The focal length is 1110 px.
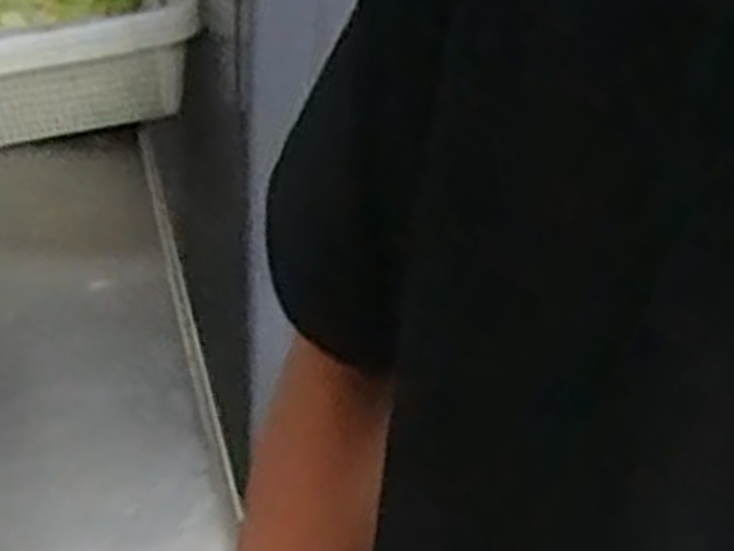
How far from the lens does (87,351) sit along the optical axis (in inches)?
41.43

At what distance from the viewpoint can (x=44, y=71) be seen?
4.085ft

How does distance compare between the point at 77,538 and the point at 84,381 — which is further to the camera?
the point at 84,381

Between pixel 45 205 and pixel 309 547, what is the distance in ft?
2.95

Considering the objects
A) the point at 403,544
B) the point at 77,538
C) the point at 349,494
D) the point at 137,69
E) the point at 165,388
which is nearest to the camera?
the point at 403,544

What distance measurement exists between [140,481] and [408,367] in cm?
59.8

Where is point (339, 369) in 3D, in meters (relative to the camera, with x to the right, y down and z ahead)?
(-0.012, 0.041, 0.482)

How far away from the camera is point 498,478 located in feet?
1.05

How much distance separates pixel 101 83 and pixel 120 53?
4.1cm

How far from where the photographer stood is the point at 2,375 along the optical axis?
1.03 m

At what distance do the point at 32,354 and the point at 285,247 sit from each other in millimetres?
662

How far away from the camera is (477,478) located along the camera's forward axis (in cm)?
32.5

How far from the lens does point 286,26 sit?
3.162 ft

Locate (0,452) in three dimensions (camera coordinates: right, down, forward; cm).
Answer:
(-31.5, 15.3, 92.5)

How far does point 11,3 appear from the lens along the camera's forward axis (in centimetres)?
131.8

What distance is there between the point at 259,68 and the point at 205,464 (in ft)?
1.15

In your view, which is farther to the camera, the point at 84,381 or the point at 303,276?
the point at 84,381

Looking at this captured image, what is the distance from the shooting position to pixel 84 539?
0.83 meters

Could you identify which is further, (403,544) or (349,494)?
(349,494)

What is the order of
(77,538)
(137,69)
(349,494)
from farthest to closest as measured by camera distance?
1. (137,69)
2. (77,538)
3. (349,494)

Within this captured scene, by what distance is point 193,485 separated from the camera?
0.89 meters

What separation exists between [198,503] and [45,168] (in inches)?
22.10

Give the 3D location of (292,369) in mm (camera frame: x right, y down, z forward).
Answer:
(-34, 43, 506)
